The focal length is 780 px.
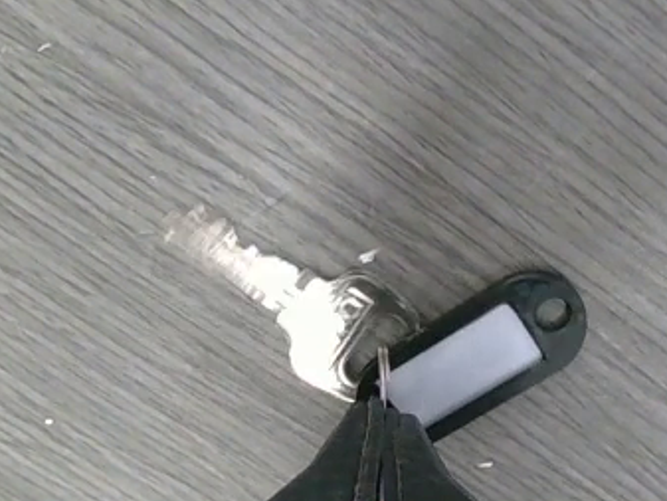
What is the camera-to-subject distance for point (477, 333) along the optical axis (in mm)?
143

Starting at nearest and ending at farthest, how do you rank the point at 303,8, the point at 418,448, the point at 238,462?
the point at 418,448 → the point at 303,8 → the point at 238,462

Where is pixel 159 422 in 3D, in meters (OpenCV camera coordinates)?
(-0.036, 0.036, 0.161)

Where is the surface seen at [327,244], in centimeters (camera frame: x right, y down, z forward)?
(-0.1, -0.1, 14.8)

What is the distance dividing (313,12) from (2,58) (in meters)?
0.058

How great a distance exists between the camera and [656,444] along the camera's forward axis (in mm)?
147

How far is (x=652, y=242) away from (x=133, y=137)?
9.8 centimetres

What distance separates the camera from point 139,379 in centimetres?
16.0

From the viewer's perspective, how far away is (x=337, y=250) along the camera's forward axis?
0.486ft

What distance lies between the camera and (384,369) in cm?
14.7

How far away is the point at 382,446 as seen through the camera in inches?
4.67

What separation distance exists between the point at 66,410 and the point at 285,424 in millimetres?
47

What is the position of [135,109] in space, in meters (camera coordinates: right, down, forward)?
(-0.036, -0.025, 0.149)

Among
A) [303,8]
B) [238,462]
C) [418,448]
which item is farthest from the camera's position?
[238,462]

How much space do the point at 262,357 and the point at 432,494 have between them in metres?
0.065

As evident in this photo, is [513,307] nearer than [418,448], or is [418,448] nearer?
[418,448]

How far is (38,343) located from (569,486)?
0.112 m

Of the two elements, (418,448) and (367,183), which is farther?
(367,183)

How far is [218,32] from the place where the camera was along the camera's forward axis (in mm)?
144

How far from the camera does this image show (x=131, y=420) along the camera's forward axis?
162 millimetres

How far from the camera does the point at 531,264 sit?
14.3 cm

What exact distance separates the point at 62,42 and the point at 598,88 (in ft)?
0.315

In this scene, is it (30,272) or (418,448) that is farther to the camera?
(30,272)
